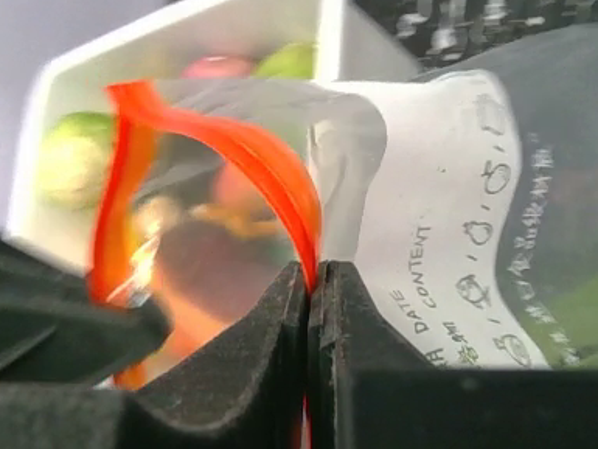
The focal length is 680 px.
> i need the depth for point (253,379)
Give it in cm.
8.5
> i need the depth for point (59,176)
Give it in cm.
64.1
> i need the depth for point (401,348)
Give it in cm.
9.5
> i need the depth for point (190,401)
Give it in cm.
7.8
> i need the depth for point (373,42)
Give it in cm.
47.0
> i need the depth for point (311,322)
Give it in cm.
12.0
